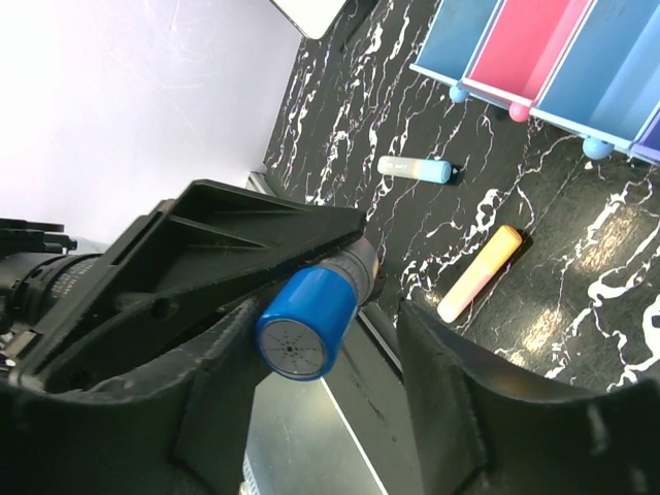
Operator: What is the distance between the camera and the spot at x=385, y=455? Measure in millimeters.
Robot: 494 millimeters
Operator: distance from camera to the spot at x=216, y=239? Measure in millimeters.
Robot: 166 millimeters
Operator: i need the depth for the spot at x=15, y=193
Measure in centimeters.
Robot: 72.5 centimeters
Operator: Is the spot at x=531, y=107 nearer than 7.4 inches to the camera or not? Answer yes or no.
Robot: No
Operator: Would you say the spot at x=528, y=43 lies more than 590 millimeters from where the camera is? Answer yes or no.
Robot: No
